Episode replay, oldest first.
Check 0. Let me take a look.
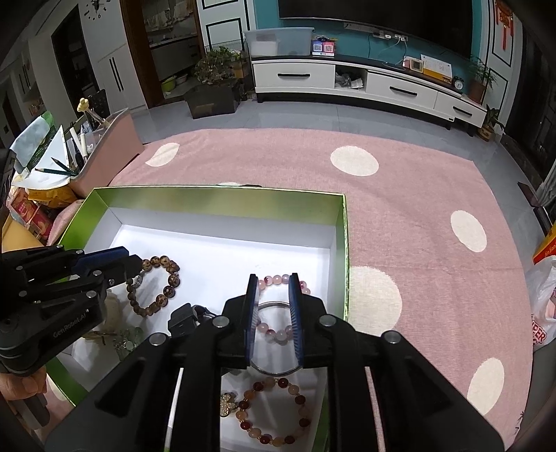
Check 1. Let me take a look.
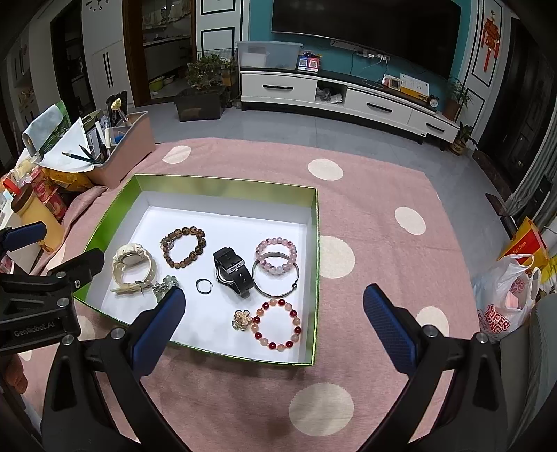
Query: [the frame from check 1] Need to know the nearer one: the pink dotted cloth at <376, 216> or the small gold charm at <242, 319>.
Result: the small gold charm
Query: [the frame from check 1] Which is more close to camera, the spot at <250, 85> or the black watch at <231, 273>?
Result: the black watch at <231, 273>
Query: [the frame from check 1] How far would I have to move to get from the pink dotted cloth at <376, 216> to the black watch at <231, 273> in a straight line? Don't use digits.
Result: twenty-seven centimetres
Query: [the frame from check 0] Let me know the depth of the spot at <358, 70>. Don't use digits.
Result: one hundred twenty-one centimetres
